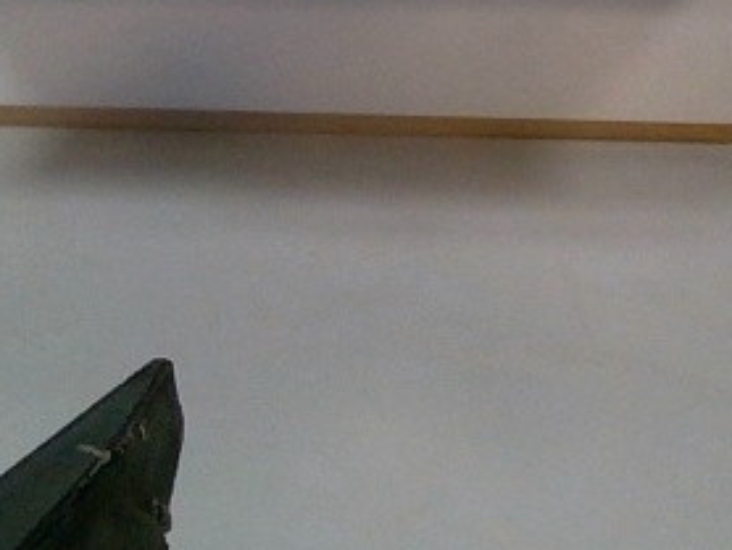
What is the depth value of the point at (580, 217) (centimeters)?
37.5 cm
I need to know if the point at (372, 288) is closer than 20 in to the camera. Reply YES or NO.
YES
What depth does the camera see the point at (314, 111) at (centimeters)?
42.6 cm
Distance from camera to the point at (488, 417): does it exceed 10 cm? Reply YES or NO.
YES
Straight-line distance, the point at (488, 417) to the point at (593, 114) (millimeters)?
156 mm
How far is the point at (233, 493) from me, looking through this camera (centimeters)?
29.1 cm
